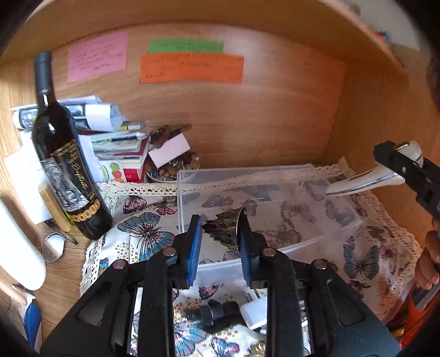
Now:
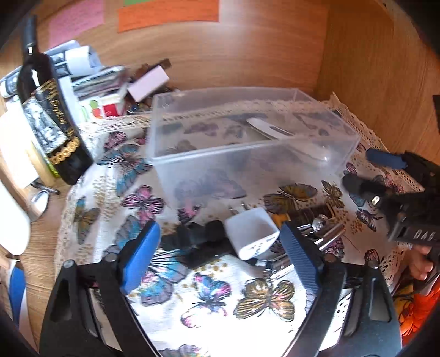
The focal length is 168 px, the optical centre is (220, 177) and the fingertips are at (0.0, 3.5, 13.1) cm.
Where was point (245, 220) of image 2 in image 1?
[256, 305]
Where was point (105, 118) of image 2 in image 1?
[126, 182]
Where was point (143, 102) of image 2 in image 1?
[164, 168]
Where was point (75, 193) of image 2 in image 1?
[97, 252]
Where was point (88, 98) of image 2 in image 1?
[109, 161]
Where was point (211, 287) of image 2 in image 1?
[224, 346]
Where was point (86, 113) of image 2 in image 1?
[106, 173]
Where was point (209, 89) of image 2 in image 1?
[230, 169]
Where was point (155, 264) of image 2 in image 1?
[181, 329]
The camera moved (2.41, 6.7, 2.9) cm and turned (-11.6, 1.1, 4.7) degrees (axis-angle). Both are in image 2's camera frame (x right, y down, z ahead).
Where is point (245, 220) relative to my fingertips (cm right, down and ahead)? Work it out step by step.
Match in image 1: (256, 305)
Lens distortion: too large to triangulate
Estimated depth: about 12.8 cm
Right of the camera: about 2.0 cm
Down from the camera: about 3.4 cm
Offset = (right, down, depth) - fingertips = (2.0, 3.4, 12.8) - (0.0, 3.5, 13.1) = (2.0, -0.1, -0.3) cm
If I closed now, would that point be between the fingertips? yes
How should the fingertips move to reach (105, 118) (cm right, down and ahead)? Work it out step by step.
Match in image 1: (126, 182)
Lens distortion: too large to triangulate
Estimated depth: about 21.9 cm
Right of the camera: about -18.9 cm
Down from the camera: about -9.7 cm
Offset = (right, down, depth) - fingertips = (-18.9, -9.7, 21.9) - (0.0, 3.5, 13.1) = (-18.9, -13.2, 8.8) cm
If I closed now, would that point be between the fingertips? no
